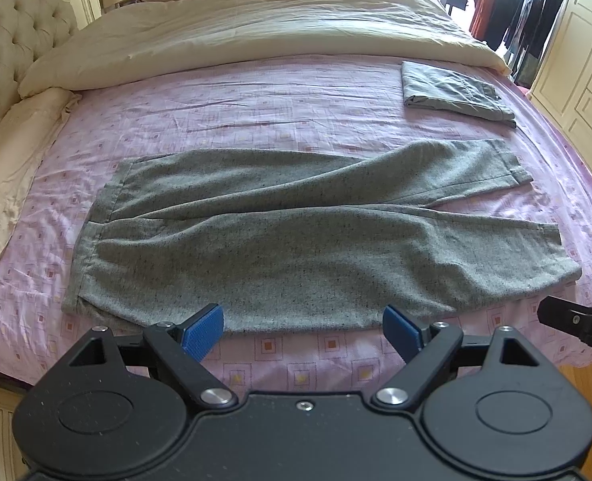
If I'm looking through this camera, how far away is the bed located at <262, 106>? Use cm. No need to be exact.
63

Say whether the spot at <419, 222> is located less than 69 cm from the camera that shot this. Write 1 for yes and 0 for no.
1

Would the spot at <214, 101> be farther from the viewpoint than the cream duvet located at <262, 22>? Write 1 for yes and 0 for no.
0

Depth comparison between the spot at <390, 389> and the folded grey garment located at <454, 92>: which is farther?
folded grey garment located at <454, 92>

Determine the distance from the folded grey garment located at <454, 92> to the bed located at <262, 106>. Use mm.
487

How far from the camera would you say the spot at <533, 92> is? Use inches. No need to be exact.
61

